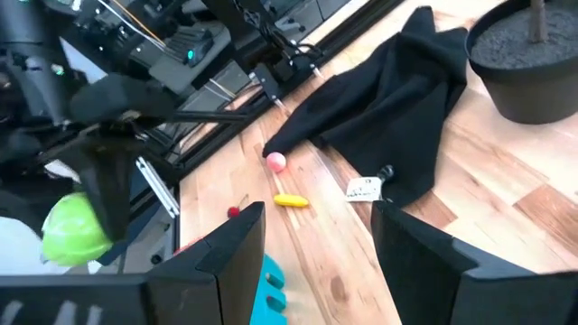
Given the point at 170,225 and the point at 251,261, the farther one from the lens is the point at 170,225.
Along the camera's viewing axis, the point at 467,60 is 0.42 m out.
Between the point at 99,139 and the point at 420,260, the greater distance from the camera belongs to the point at 99,139.
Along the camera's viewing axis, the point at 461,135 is 0.36 m out.
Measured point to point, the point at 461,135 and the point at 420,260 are 0.35 m apart.
